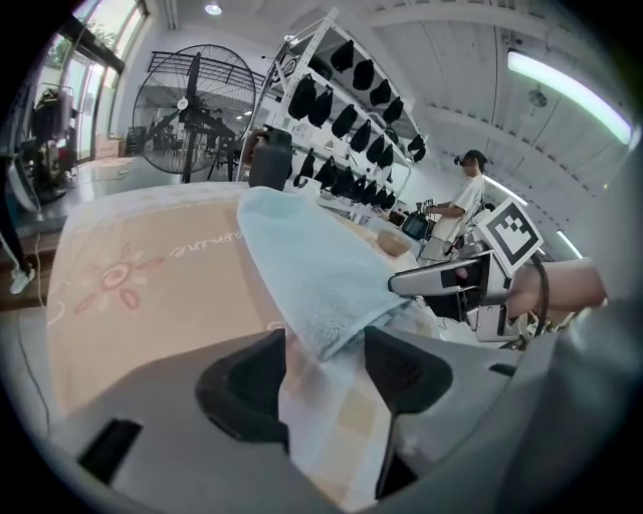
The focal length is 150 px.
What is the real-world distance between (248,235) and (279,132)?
417mm

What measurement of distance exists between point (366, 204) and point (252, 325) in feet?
5.626

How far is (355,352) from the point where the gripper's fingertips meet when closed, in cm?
5.6

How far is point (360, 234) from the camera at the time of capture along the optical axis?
46.8 centimetres

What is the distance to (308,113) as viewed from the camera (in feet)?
2.412

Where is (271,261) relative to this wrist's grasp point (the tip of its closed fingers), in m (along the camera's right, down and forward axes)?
(-0.072, -0.043, 0.070)

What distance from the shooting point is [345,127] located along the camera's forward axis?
2.892 ft

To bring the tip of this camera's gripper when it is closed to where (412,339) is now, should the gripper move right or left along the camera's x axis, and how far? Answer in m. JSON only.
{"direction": "right", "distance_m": 0.033}

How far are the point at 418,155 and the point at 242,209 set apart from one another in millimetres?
2422

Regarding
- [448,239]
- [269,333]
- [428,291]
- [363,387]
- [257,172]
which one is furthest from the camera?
[448,239]

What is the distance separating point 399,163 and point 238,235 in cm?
231.9

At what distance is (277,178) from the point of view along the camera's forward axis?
1.588 feet

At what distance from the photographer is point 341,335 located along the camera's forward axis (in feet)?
0.387

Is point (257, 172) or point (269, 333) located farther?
point (257, 172)

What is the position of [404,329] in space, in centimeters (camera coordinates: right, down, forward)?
(11.0, 10.4, 17.9)

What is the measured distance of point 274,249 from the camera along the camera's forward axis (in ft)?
0.647

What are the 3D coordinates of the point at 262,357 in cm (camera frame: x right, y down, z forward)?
(-3.2, 5.5, 6.7)

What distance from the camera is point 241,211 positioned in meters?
0.249

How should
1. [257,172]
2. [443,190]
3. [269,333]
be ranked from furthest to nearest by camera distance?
1. [443,190]
2. [257,172]
3. [269,333]

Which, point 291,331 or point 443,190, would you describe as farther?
point 443,190

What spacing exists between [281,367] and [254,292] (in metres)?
0.088

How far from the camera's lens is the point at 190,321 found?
98mm

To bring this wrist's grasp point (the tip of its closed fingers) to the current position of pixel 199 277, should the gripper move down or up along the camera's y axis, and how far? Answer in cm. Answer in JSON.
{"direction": "up", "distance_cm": 2.7}

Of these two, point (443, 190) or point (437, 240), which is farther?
point (443, 190)

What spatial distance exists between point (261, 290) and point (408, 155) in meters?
2.474

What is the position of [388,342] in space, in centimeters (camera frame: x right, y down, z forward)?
(3.2, 4.4, 6.4)

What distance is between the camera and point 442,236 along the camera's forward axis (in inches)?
47.49
